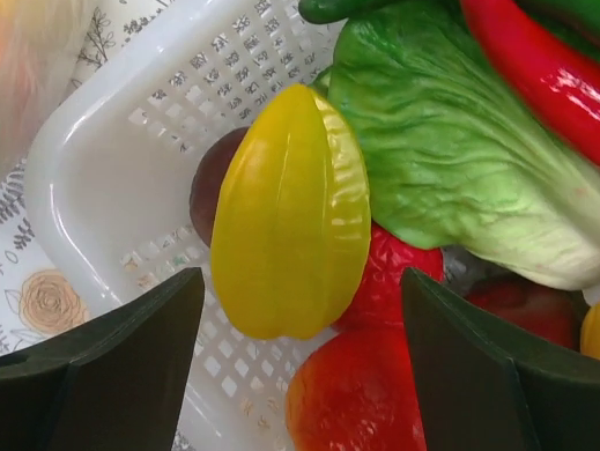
Please tell me the depth of the yellow starfruit at (287, 211) as seen from the camera.
=> Close to 6.1 inches.
Report the depth value at the white tray at (109, 170).
=> About 6.7 inches.
how about the red chili at (558, 78), is it farther than 2 inches from the camera
Answer yes or no.
=> yes
What is the distance between the white tray at (109, 170) and the red chili at (558, 78), measured point to point?
=> 6.1 inches or so.
Camera-wise, the spot at pixel (599, 261) or the spot at pixel (250, 265), which is closer?
=> The spot at pixel (250, 265).
how far away is the spot at pixel (350, 233) from the camera in this shot
=> Maybe 6.6 inches.
Please report the distance between the lens and the spot at pixel (293, 243).
=> 6.2 inches.
